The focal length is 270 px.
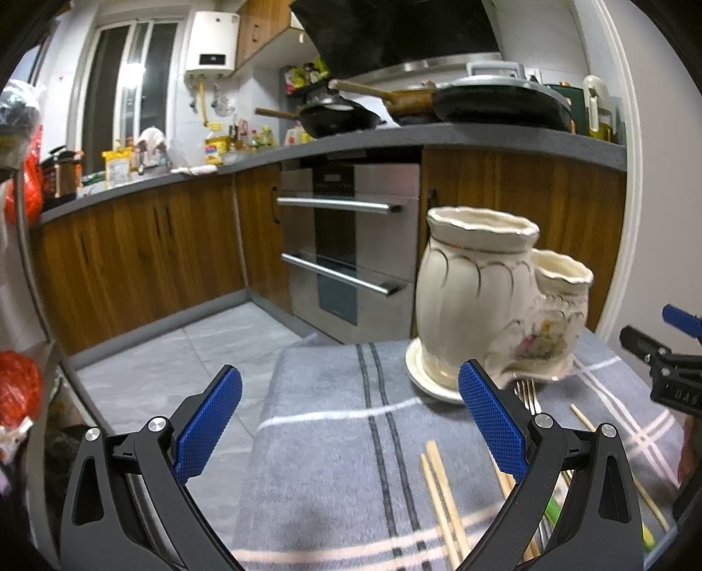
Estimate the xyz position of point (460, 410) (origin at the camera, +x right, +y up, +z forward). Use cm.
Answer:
(9.3, -10.2, 20.1)

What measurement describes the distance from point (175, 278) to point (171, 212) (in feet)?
1.079

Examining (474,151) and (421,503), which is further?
(474,151)

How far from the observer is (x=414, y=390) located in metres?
0.226

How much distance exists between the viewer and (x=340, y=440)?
17.9 cm

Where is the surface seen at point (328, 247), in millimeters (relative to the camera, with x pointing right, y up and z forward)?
(-71, 137, 843)

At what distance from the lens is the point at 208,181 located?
3.682 ft

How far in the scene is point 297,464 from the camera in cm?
15.8

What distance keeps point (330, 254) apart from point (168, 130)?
156.3 cm

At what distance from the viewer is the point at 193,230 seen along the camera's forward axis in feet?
3.757

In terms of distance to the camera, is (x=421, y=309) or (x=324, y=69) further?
(x=324, y=69)

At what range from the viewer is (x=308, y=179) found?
816 millimetres

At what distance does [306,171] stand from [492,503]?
0.901 metres

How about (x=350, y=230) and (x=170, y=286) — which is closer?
(x=350, y=230)

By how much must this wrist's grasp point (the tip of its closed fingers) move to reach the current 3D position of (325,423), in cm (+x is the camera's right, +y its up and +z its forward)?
(-2.0, -7.0, 6.4)

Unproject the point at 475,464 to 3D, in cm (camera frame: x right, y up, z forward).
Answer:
(9.0, -12.5, 15.0)

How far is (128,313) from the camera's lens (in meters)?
0.987

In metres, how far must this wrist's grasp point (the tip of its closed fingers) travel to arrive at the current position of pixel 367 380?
0.119

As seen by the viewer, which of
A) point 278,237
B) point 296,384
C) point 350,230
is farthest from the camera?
point 278,237

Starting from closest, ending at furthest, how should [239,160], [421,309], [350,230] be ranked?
[421,309]
[350,230]
[239,160]

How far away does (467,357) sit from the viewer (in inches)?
6.94

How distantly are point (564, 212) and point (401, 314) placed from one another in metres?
0.482

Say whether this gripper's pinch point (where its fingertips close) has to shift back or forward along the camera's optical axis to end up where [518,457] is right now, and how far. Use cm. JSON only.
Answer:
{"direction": "back", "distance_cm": 7.3}

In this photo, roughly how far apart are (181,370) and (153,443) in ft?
3.745

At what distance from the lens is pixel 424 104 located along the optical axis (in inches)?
24.93

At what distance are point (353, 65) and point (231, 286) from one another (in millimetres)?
1350

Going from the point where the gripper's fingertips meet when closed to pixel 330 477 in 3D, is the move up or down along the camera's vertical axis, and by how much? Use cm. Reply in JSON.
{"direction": "down", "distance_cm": 9.0}
